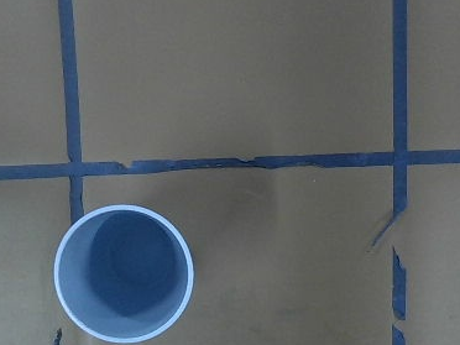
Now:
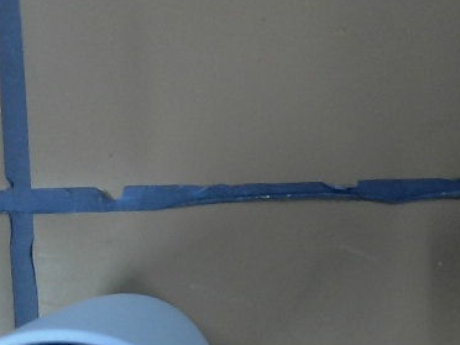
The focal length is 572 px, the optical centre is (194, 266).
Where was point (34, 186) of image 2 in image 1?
[83, 161]
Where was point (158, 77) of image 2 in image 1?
[150, 103]
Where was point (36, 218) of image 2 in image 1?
[84, 178]
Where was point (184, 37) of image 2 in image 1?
[163, 83]
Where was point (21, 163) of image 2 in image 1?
[76, 149]
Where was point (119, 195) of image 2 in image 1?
[129, 166]
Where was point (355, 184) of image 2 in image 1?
[252, 159]
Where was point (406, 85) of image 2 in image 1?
[276, 108]
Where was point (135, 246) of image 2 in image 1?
[138, 193]
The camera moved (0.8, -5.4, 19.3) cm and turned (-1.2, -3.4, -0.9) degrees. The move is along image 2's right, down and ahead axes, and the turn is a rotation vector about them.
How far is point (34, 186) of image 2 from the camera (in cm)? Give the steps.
Match in image 1: (83, 161)
Lens distortion: small
With the camera's turn undone = (83, 161) rotated by (1.2, 3.4, 0.9) degrees = (119, 148)
Disparity in x = 119 - 34 = 85 px
Pixels from centre = 119 - 194 = -75 px
Depth = (focal length * move right - pixels from centre * move ahead) / disparity = (572 * 0.8 - (-75) * 19.3) / 85 = (457.6 - (-1447.5)) / 85 = 1905.1 / 85 = 22.4 cm
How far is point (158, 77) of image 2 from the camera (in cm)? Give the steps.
Match in image 1: (150, 103)
Lens distortion: small
With the camera's turn undone = (150, 103) rotated by (1.2, 3.4, 0.9) degrees = (187, 90)
Disparity in x = 187 - 158 = 29 px
Pixels from centre = 187 - 194 = -7 px
Depth = (focal length * move right - pixels from centre * move ahead) / disparity = (572 * 0.8 - (-7) * 19.3) / 29 = (457.6 - (-135.1)) / 29 = 592.7 / 29 = 20.4 cm
